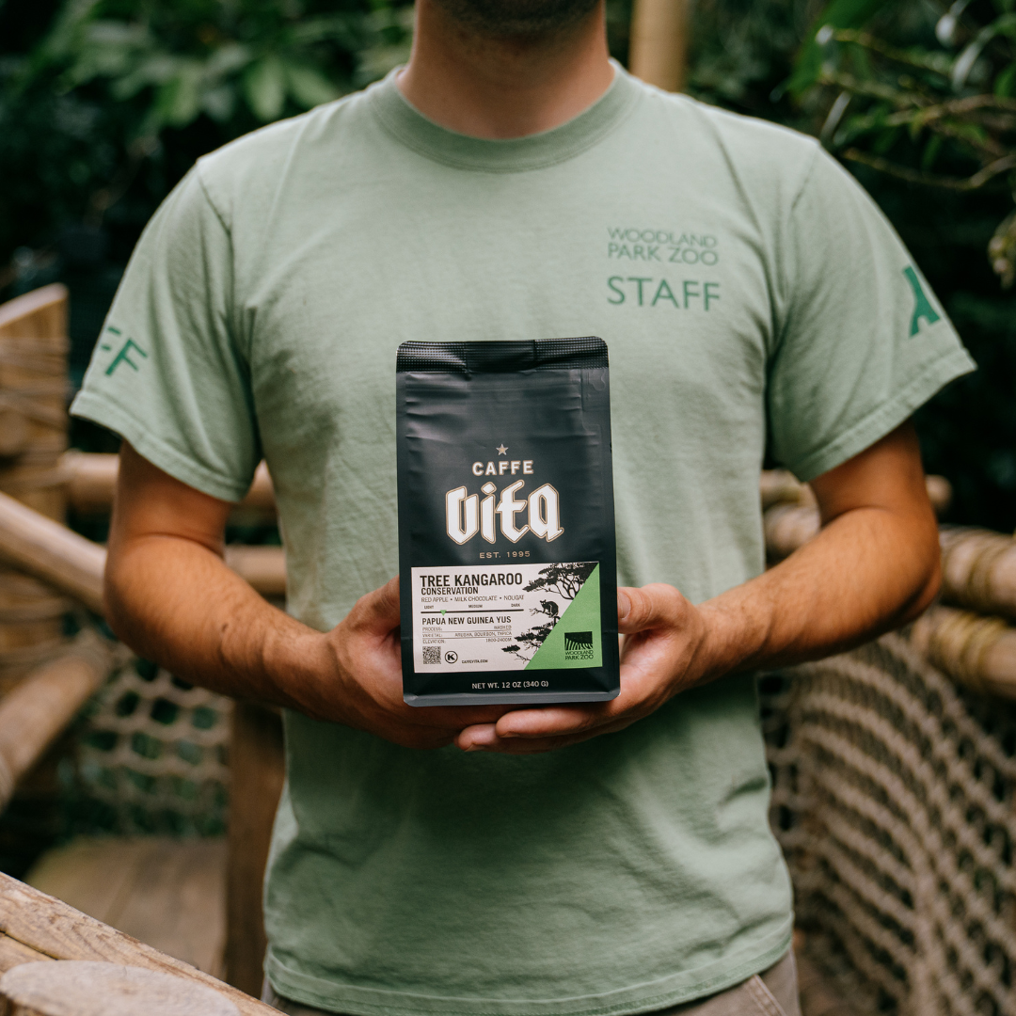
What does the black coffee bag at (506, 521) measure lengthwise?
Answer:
~24.0 cm
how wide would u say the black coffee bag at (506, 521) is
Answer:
~14.2 cm
